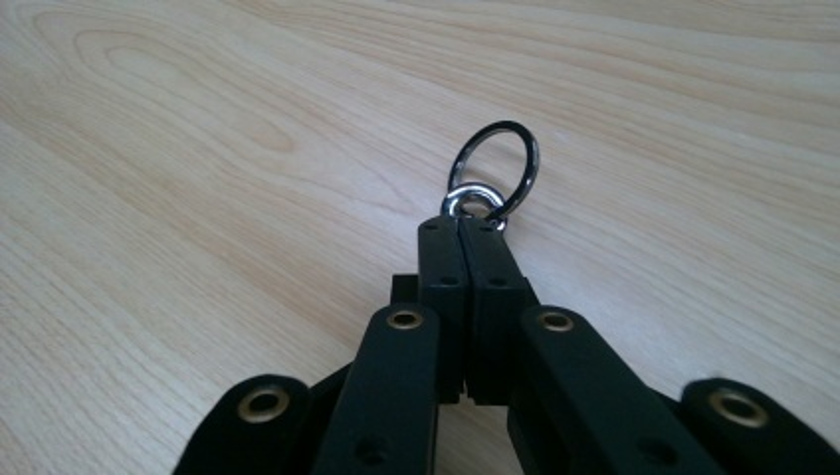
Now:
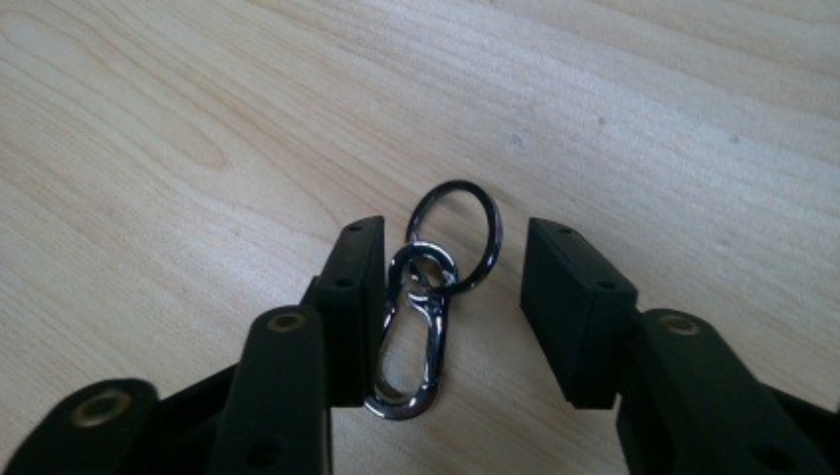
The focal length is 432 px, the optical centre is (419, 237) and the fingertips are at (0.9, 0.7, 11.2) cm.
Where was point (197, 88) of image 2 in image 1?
[276, 96]
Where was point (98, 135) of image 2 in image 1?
[173, 127]
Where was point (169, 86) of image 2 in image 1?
[250, 94]
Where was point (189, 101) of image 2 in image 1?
[266, 105]
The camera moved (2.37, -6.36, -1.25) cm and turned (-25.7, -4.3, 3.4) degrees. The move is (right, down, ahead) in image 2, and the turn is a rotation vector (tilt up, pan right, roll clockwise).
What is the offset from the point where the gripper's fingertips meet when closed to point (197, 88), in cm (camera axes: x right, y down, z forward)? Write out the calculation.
Same point in image 1: (276, 96)
Lens distortion: small
With the camera's turn undone = (276, 96) rotated by (25.7, 4.3, -3.4) degrees = (257, -156)
Disparity in y = -156 - 88 = -244 px
Pixels from centre = -156 - 237 = -393 px
Depth = (focal length * move down - pixels from centre * move ahead) / disparity = (432 * (-6.36) - (-393) * (-1.25)) / (-244) = (-2747.52 - 491.25) / (-244) = -3238.77 / (-244) = 13.3 cm
Right of the camera = (x - centre x) * depth / focal length = (197 - 419) * 13.3 / 432 = -6.8 cm
Down from the camera = (y - centre y) * depth / focal length = (88 - 237) * 13.3 / 432 = -4.6 cm
Offset = (right, down, depth) - fingertips = (-6.8, -4.6, 13.3) - (0.9, 0.7, 11.2) = (-7.7, -5.3, 2.1) cm
Between the fingers? no
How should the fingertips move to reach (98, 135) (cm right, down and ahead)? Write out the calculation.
Same point in image 1: (173, 127)
Lens distortion: small
With the camera's turn undone = (173, 127) rotated by (25.7, 4.3, -3.4) degrees = (147, -94)
Disparity in y = -94 - 135 = -229 px
Pixels from centre = -94 - 237 = -331 px
Depth = (focal length * move down - pixels from centre * move ahead) / disparity = (432 * (-6.36) - (-331) * (-1.25)) / (-229) = (-2747.52 - 413.75) / (-229) = -3161.27 / (-229) = 13.8 cm
Right of the camera: about -10.4 cm
Down from the camera: about -3.3 cm
Offset = (right, down, depth) - fingertips = (-10.4, -3.3, 13.8) - (0.9, 0.7, 11.2) = (-11.3, -4.0, 2.6) cm
Between the fingers? no
